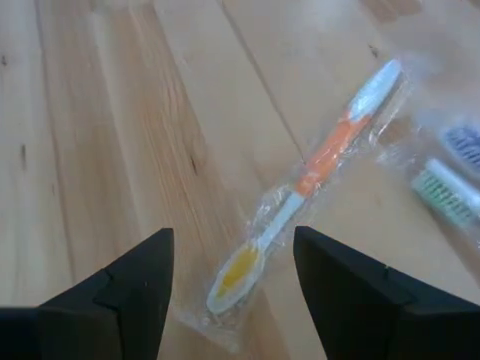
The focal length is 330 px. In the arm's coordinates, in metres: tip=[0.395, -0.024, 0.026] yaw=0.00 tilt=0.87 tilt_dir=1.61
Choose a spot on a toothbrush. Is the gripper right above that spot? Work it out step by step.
Toothbrush: at (242, 269)
Spot straight below the gripper: (235, 268)
Error right in the picture: about 0.003 m
Error up in the picture: about -0.001 m
Picture right, in the arm's axes = (cos(yaw), sin(yaw)) = (cos(0.00), sin(0.00)) = (1.000, 0.000)
Picture up, in the arm's axes = (-sin(yaw), cos(yaw)) = (0.000, 1.000)
Move = error right * picture right + error up * picture up = 0.003 * (1.000, 0.000) + (-0.001) * (0.000, 1.000) = (0.003, -0.001) m
New position = tip + move = (0.395, -0.024) + (0.003, -0.001) = (0.398, -0.025) m
Distance to move = sqrt(0.003^2 + (-0.001)^2) = 0.003 m
Lined up (within 0.02 m)? 0.003 < 0.02, so yes
